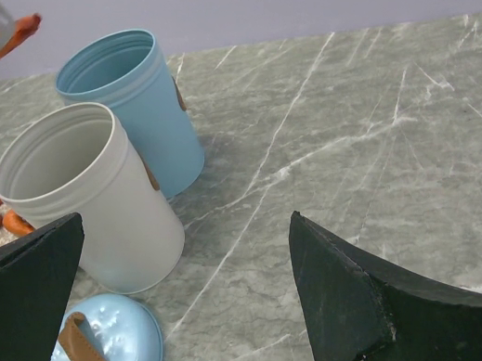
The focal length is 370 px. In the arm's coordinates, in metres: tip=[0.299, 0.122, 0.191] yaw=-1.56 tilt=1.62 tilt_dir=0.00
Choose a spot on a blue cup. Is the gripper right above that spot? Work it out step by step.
Blue cup: pixel (162, 133)
Where the gripper would land: (269, 358)
Gap right in the picture: about -0.069 m
Gap up in the picture: about 0.195 m
Picture right, in the arm's axes = (cos(yaw), sin(yaw)) = (cos(-1.56), sin(-1.56)) = (0.011, -1.000)
Picture up, in the arm's axes = (-sin(yaw), cos(yaw)) = (1.000, 0.011)
Move = gap right * picture right + gap up * picture up = -0.069 * (0.011, -1.000) + 0.195 * (1.000, 0.011) = (0.194, 0.071) m
New position = tip + move = (0.299, 0.122) + (0.194, 0.071) = (0.493, 0.193) m
Distance to move = sqrt(0.194^2 + 0.071^2) = 0.207 m
Lined up (within 0.02 m)? 0.207 >= 0.02, so no
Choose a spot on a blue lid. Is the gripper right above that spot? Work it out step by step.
Blue lid: pixel (120, 326)
Where the gripper would land: (269, 358)
Gap right in the picture: about -0.117 m
Gap up in the picture: about 0.027 m
Picture right, in the arm's axes = (cos(yaw), sin(yaw)) = (cos(-1.56), sin(-1.56)) = (0.011, -1.000)
Picture up, in the arm's axes = (-sin(yaw), cos(yaw)) = (1.000, 0.011)
Move = gap right * picture right + gap up * picture up = -0.117 * (0.011, -1.000) + 0.027 * (1.000, 0.011) = (0.026, 0.117) m
New position = tip + move = (0.299, 0.122) + (0.026, 0.117) = (0.325, 0.239) m
Distance to move = sqrt(0.026^2 + 0.117^2) = 0.120 m
Lined up (within 0.02 m)? 0.120 >= 0.02, so no
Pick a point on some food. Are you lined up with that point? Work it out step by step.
Food: pixel (27, 26)
Where the gripper would land: (269, 358)
Gap right in the picture: about -0.143 m
Gap up in the picture: about 0.221 m
Picture right, in the arm's axes = (cos(yaw), sin(yaw)) = (cos(-1.56), sin(-1.56)) = (0.011, -1.000)
Picture up, in the arm's axes = (-sin(yaw), cos(yaw)) = (1.000, 0.011)
Move = gap right * picture right + gap up * picture up = -0.143 * (0.011, -1.000) + 0.221 * (1.000, 0.011) = (0.219, 0.145) m
New position = tip + move = (0.299, 0.122) + (0.219, 0.145) = (0.518, 0.267) m
Distance to move = sqrt(0.219^2 + 0.145^2) = 0.263 m
Lined up (within 0.02 m)? 0.263 >= 0.02, so no
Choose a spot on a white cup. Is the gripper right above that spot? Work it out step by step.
White cup: pixel (74, 161)
Where the gripper would land: (269, 358)
Gap right in the picture: about -0.141 m
Gap up in the picture: about 0.152 m
Picture right, in the arm's axes = (cos(yaw), sin(yaw)) = (cos(-1.56), sin(-1.56)) = (0.011, -1.000)
Picture up, in the arm's axes = (-sin(yaw), cos(yaw)) = (1.000, 0.011)
Move = gap right * picture right + gap up * picture up = -0.141 * (0.011, -1.000) + 0.152 * (1.000, 0.011) = (0.150, 0.143) m
New position = tip + move = (0.299, 0.122) + (0.150, 0.143) = (0.449, 0.265) m
Distance to move = sqrt(0.150^2 + 0.143^2) = 0.207 m
Lined up (within 0.02 m)? 0.207 >= 0.02, so no
